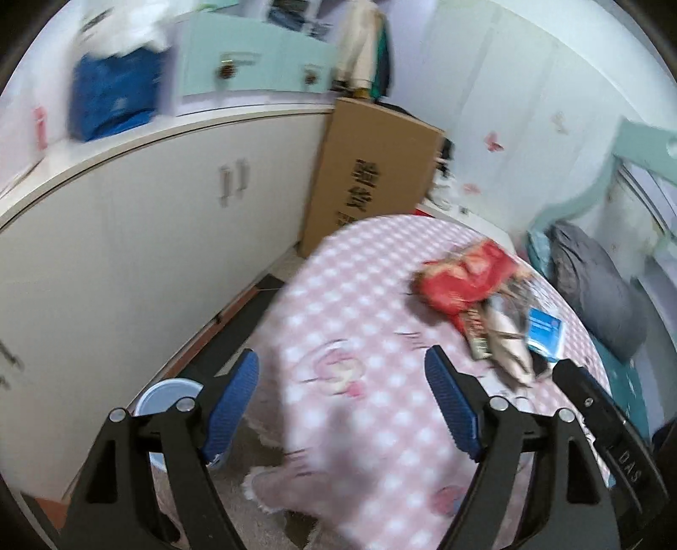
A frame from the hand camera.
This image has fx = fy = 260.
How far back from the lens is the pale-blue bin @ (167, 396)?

About 528 mm from the camera.

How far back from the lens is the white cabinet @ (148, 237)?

About 468 mm from the camera.

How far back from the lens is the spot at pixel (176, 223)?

About 535 mm from the camera.

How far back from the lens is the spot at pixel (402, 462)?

About 150 mm from the camera.

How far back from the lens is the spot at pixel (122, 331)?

About 475 mm from the camera.

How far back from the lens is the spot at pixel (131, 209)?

About 389 mm from the camera.

